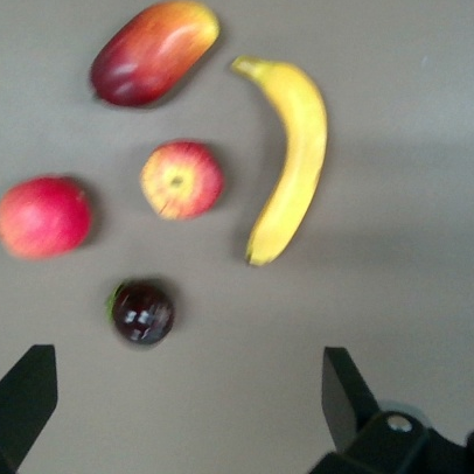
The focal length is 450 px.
> Someone faces the lens and wants the plain dark red fruit at (141, 311). Starting from the banana at (287, 88), which way should they reach, their left or right?
Right
> Suppose a coordinate system puts the plain dark red fruit at (141, 311) at a higher x than the banana at (287, 88). Toward which image side, right or left, does x increase?
Left
> A graduated filter darkens the photo progressively toward its bottom edge. Which of the banana at (287, 88) or the plain dark red fruit at (141, 311) gets darkened more?
The plain dark red fruit
